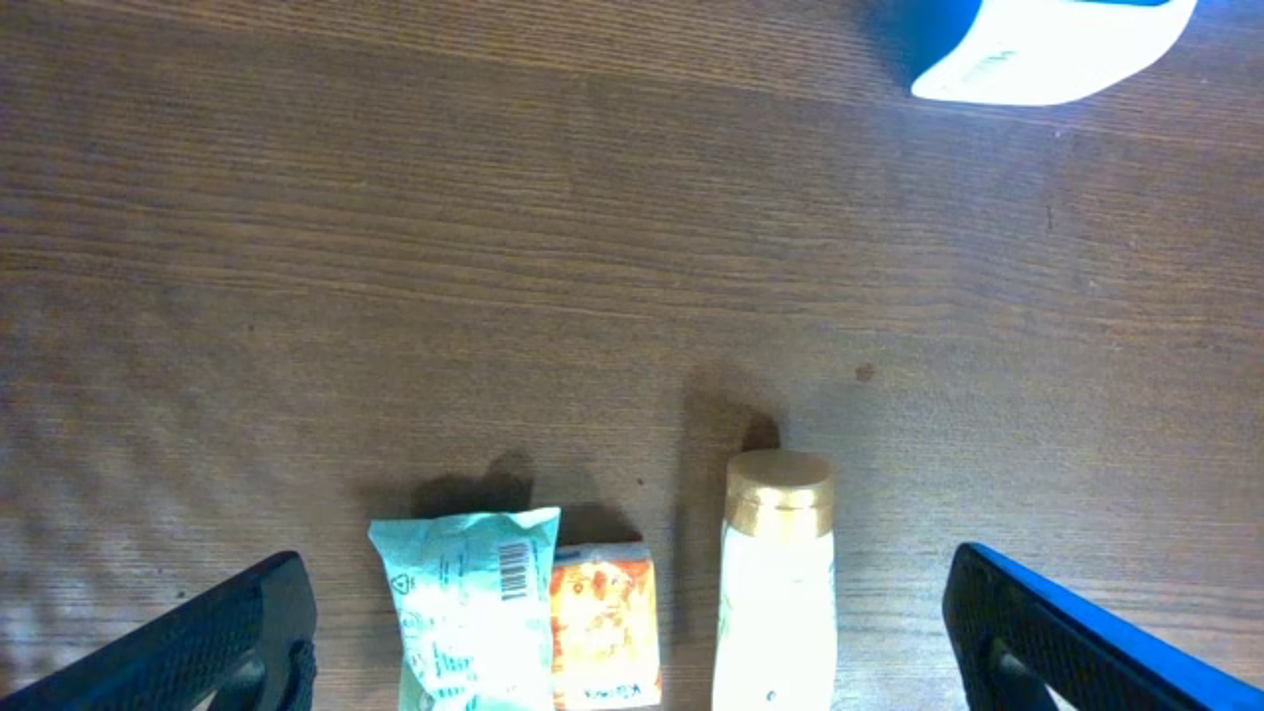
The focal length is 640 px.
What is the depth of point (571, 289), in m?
0.292
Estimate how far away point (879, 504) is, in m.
0.332
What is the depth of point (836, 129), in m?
0.299
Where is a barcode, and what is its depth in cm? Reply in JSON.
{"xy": [516, 552], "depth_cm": 27.7}
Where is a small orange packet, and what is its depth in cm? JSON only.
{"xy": [607, 678], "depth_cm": 29.4}
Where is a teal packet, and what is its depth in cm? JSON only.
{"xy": [467, 563], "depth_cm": 27.2}
